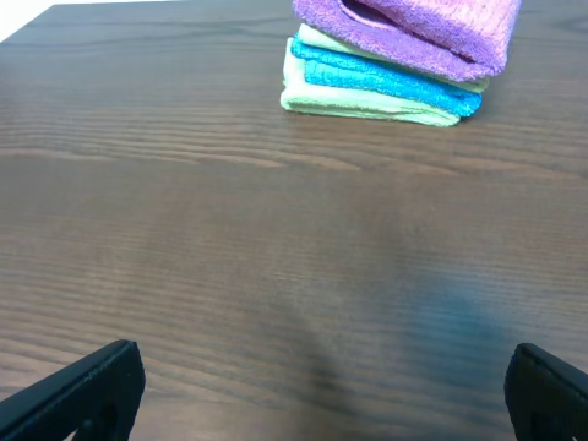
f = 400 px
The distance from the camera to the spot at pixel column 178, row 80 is 17.4 inches.
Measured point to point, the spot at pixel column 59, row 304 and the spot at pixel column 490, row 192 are 12.0 inches apart.
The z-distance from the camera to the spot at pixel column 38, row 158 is 15.0 inches.
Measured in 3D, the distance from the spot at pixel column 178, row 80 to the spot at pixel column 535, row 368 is 17.5 inches.
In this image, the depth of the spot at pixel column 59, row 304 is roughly 10.6 inches.
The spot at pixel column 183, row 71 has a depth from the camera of 17.9 inches.
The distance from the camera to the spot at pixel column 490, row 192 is 10.9 inches.
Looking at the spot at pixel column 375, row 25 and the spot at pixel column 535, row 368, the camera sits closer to the spot at pixel column 535, row 368.
